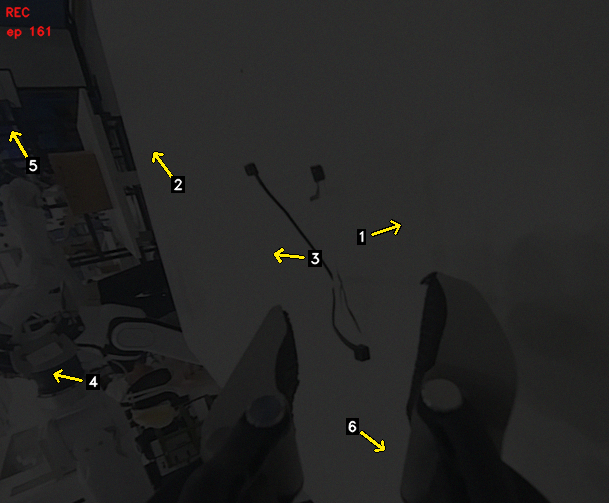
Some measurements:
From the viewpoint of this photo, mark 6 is 21 centimetres away.
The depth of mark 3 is 30 centimetres.
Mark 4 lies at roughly 60 centimetres from the camera.
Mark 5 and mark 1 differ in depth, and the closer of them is mark 1.
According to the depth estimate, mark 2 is 58 centimetres from the camera.
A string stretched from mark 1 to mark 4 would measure 61 centimetres.
